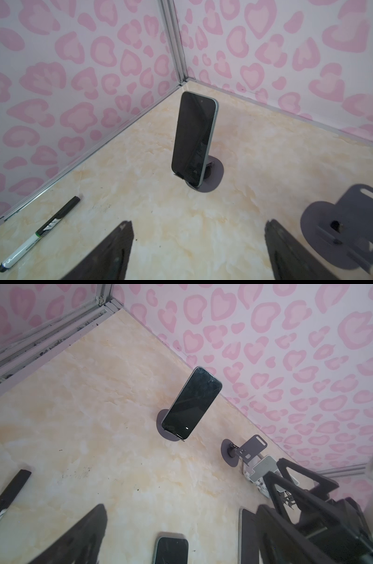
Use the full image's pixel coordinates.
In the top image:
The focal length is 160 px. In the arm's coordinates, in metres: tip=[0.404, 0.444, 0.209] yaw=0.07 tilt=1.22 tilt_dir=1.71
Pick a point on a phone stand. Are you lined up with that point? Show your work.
Phone stand: pixel (210, 179)
Spot straight below the gripper: (220, 271)
Offset right in the picture ≈ -0.006 m
Offset up in the picture ≈ 0.141 m
Picture right, in the arm's axes = (cos(yaw), sin(yaw)) = (cos(0.07), sin(0.07)) = (0.998, 0.070)
Picture up, in the arm's axes = (-sin(yaw), cos(yaw)) = (-0.070, 0.998)
Move = offset right × picture right + offset up × picture up = -0.006 × (0.998, 0.070) + 0.141 × (-0.070, 0.998) = (-0.016, 0.140) m
New position = tip + move = (0.404, 0.444) + (-0.016, 0.140) = (0.388, 0.584) m
Length of the move = √((-0.016)² + 0.140²) = 0.141 m
Lined up (within 0.02 m)? 0.141 ≥ 0.02, so no
